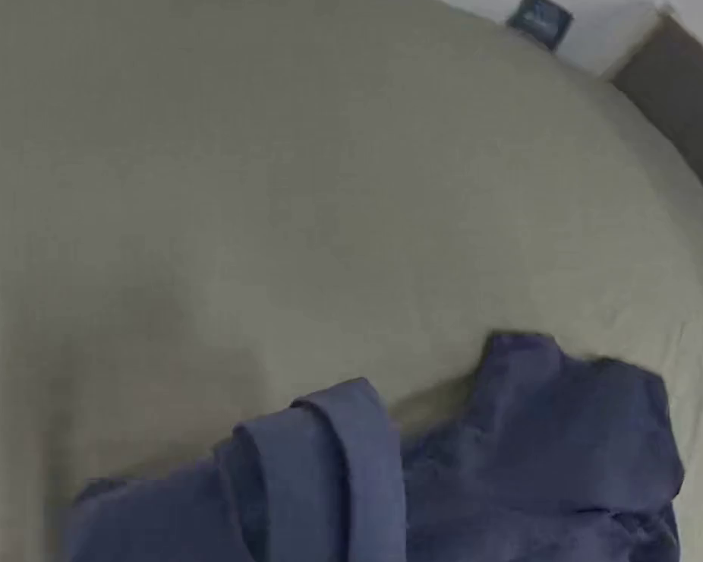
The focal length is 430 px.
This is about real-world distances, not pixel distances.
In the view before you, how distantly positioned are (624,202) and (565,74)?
19.03 inches

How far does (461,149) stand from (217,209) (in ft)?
0.92

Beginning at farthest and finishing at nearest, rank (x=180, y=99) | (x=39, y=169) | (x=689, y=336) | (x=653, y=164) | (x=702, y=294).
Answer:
(x=653, y=164) → (x=702, y=294) → (x=689, y=336) → (x=180, y=99) → (x=39, y=169)

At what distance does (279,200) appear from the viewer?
1.026 ft

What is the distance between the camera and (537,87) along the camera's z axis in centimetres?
70.7

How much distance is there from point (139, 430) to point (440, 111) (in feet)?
1.50

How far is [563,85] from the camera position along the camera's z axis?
79.7cm

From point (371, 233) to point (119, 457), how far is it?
22.8cm

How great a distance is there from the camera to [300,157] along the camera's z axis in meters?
0.35

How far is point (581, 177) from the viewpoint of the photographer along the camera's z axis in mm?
546

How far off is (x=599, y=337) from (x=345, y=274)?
257 mm

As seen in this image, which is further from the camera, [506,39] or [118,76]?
[506,39]

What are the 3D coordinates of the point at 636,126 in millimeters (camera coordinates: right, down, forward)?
(667, -408, 866)

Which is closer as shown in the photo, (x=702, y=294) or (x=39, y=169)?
(x=39, y=169)

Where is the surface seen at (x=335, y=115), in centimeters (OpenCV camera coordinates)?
(-1.4, -16.2, 40.5)

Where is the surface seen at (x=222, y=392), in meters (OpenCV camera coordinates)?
(-0.069, 0.058, 0.219)

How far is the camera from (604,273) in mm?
433

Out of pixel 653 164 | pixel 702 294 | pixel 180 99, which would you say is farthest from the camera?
pixel 653 164

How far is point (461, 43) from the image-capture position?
0.70m

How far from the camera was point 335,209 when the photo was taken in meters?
0.33

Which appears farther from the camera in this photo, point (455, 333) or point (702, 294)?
point (702, 294)

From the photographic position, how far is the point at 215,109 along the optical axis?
0.35 meters

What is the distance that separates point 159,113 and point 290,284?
20.0cm
